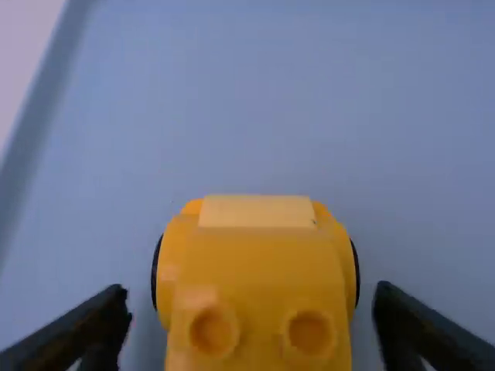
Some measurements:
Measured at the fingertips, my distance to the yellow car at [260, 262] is 2 cm.
